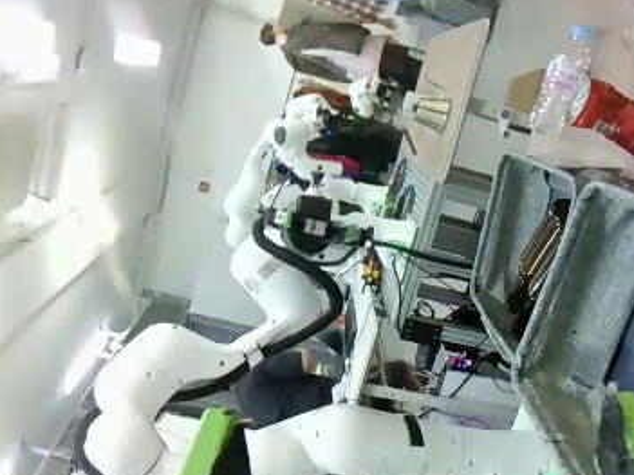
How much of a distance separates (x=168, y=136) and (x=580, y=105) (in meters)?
4.915

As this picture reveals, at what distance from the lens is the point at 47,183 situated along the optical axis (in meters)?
3.525

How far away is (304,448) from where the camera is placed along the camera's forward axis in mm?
974

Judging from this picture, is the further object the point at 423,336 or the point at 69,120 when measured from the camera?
the point at 69,120

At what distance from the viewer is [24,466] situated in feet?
11.787

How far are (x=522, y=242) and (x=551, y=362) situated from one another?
0.302 meters

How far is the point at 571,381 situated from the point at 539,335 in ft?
0.206

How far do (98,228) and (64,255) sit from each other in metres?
0.443

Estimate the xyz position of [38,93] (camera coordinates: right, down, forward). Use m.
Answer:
(-1.505, -0.761, 3.260)

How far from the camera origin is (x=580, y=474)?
46.2cm

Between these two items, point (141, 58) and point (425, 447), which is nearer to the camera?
point (425, 447)

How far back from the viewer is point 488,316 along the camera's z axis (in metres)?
0.833

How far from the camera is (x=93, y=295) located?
440.1 centimetres

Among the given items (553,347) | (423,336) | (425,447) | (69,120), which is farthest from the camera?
(69,120)

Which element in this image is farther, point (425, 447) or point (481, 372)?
point (481, 372)

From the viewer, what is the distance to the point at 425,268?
2390 millimetres

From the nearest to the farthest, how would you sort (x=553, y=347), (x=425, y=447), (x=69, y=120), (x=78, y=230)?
(x=553, y=347)
(x=425, y=447)
(x=69, y=120)
(x=78, y=230)

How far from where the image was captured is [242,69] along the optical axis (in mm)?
5113

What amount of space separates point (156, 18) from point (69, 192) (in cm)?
147.8

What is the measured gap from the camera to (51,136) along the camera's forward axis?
346.0 centimetres

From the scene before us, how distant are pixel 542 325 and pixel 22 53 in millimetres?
3115

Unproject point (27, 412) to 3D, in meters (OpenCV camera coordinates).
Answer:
(-1.786, 1.047, 3.661)

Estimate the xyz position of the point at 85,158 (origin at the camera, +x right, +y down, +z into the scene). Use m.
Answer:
(-1.453, -0.490, 3.927)
